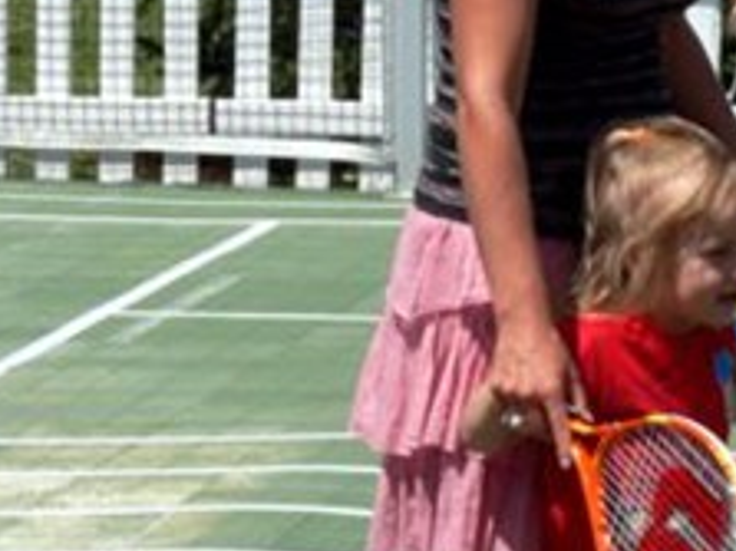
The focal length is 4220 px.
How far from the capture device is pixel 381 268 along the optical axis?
43.2 feet

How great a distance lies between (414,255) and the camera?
582 cm

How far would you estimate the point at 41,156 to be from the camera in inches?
610

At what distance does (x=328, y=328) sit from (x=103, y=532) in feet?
9.01

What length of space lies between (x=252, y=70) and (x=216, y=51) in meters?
0.82

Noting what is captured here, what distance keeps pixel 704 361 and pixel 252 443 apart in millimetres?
4680

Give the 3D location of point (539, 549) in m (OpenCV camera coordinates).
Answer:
(0.23, 0.37, 5.71)

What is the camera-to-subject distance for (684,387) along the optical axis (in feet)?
18.8

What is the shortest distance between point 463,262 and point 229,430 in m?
4.83

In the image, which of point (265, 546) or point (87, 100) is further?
point (87, 100)

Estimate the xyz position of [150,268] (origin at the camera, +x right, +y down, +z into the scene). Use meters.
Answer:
(-0.68, -0.02, 13.10)

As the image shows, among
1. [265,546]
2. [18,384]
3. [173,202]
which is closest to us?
[265,546]

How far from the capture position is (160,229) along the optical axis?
1396cm

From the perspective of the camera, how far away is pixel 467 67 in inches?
219

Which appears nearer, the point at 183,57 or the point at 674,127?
the point at 674,127

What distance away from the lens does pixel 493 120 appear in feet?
18.1

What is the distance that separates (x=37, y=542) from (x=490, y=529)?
12.1 feet

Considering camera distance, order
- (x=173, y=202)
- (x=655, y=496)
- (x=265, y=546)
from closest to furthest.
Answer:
(x=655, y=496), (x=265, y=546), (x=173, y=202)

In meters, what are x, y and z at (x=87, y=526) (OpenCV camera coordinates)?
(-0.63, 0.56, 9.45)

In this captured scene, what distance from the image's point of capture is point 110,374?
37.1 feet

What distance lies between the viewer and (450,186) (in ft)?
18.9

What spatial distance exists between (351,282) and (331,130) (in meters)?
2.43

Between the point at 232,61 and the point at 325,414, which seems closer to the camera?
the point at 325,414
